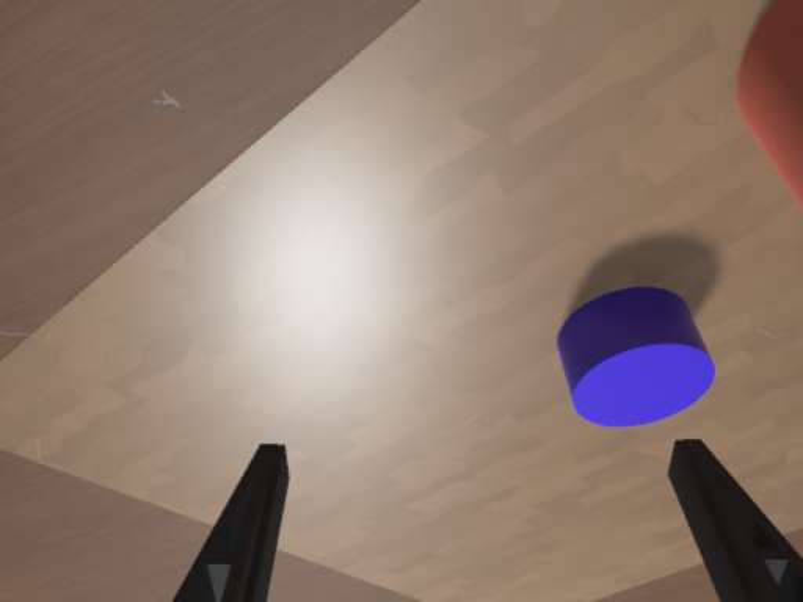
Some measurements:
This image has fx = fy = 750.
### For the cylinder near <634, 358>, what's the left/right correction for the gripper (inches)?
2.0 in to the right

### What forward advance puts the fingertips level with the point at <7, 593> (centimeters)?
12.3 cm

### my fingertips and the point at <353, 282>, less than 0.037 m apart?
no

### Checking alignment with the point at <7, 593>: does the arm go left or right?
left

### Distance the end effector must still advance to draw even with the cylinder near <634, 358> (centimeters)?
7.2 cm

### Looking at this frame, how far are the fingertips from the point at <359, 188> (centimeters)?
7.9 cm

